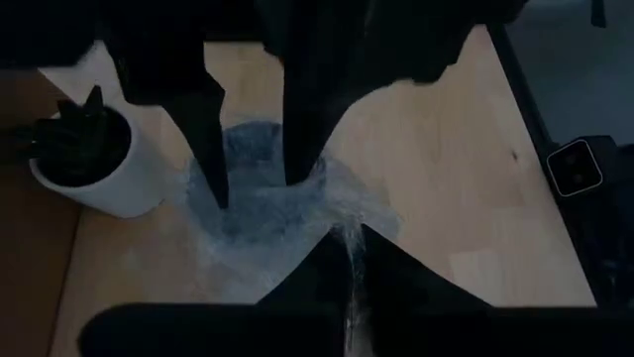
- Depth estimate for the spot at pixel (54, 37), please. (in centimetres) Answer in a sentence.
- Measured from the camera, the spot at pixel (54, 37) is 7.8cm away.
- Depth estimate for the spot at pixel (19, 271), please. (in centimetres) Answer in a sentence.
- Measured from the camera, the spot at pixel (19, 271) is 22.0cm away.
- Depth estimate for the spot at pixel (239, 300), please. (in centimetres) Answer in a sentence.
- Measured from the camera, the spot at pixel (239, 300) is 26.1cm away.
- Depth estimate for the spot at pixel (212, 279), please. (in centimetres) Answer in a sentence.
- Measured from the camera, the spot at pixel (212, 279) is 26.8cm away.
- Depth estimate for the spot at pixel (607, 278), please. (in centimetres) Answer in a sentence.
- Measured from the camera, the spot at pixel (607, 278) is 27.7cm away.
